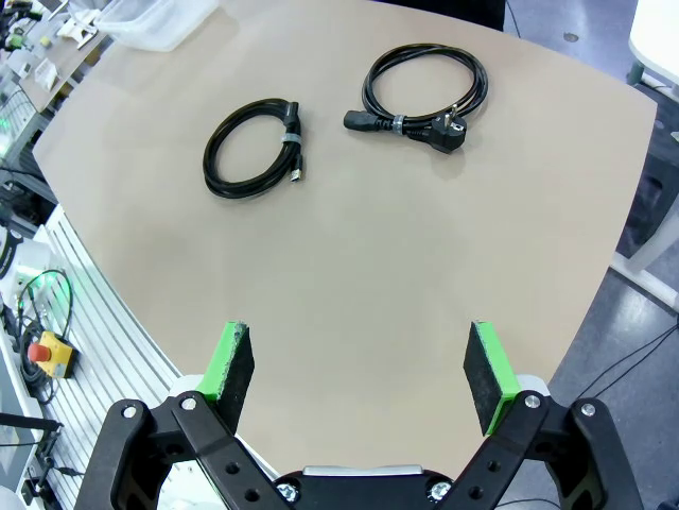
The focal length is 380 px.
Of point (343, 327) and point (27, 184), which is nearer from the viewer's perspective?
point (343, 327)

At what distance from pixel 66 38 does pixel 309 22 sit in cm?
217.9

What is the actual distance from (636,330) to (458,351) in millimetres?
1082

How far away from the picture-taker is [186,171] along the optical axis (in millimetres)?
509

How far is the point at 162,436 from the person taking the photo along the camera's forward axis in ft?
0.291

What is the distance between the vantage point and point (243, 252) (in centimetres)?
43.0

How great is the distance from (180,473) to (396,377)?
1.349ft

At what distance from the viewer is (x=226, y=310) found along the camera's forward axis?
41.2 cm

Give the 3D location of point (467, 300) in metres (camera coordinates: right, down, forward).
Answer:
(0.116, 0.033, 0.340)

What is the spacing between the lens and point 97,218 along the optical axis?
0.550 metres

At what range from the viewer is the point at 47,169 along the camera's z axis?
0.694 meters

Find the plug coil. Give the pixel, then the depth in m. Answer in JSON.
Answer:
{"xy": [421, 89], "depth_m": 0.434}

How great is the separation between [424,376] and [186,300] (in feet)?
0.944

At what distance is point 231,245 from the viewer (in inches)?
17.26

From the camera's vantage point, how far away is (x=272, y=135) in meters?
0.478

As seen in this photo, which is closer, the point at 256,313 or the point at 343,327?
the point at 343,327

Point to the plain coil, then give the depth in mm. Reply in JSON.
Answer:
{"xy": [256, 149], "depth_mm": 478}

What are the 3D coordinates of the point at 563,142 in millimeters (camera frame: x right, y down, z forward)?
(245, -133, 358)

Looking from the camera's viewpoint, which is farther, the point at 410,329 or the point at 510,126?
the point at 510,126
